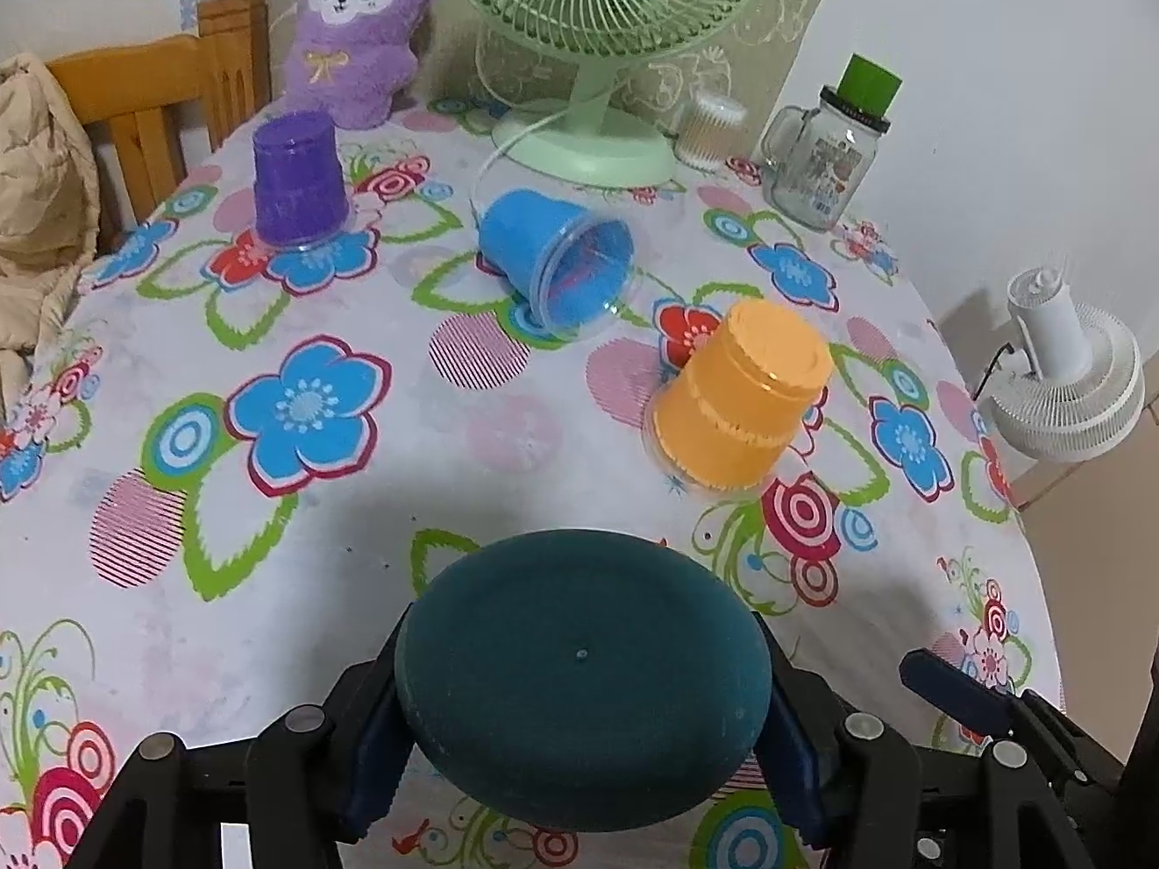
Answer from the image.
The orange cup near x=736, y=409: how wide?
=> 6.1 cm
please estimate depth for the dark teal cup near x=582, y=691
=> 7.9 cm
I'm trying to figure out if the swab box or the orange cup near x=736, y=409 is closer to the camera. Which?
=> The orange cup
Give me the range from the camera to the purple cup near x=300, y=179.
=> 25.8 cm
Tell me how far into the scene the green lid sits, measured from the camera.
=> 33.5 cm
